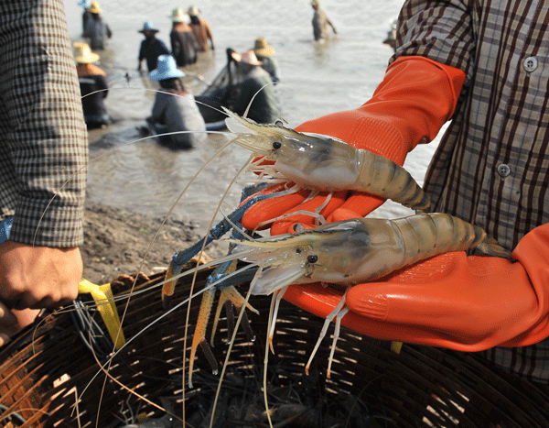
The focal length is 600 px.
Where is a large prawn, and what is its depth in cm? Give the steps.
Pixel: (303, 172)
Opposite edges: (163, 290), (366, 150)
Apparent size = sqrt((366 - 163)**2 + (290 - 150)**2) = 247 px
Physical size ~ 21.7 cm
Depth = focal length * physical size / apparent size = 600 * 21.7 / 247 = 52.7 cm
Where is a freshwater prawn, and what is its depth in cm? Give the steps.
Pixel: (354, 255)
Opposite edges: (220, 279), (483, 230)
Apparent size = sqrt((483 - 220)**2 + (279 - 230)**2) = 268 px
Physical size ~ 20.3 cm
Depth = focal length * physical size / apparent size = 600 * 20.3 / 268 = 45.4 cm
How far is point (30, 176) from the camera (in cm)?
53.3
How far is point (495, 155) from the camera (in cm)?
53.0
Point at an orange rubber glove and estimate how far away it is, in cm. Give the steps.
Pixel: (374, 132)
Opposite edges: (250, 229), (455, 68)
Apparent size = sqrt((455 - 250)**2 + (229 - 68)**2) = 261 px
Physical size ~ 23.8 cm
Depth = focal length * physical size / apparent size = 600 * 23.8 / 261 = 54.7 cm
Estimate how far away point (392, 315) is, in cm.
42.2
